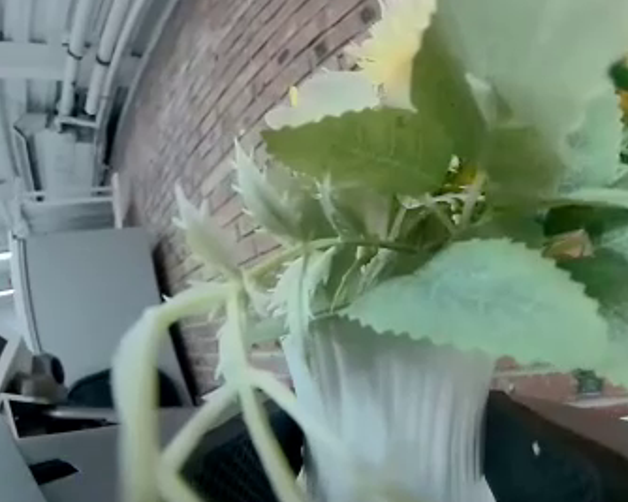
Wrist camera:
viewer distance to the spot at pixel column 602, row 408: 21.1 cm.
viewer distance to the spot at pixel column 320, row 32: 47.6 cm.
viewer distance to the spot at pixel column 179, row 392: 104.5 cm.
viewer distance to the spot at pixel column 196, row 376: 117.1 cm.
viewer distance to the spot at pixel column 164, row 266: 123.5 cm.
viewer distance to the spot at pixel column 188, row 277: 103.0 cm.
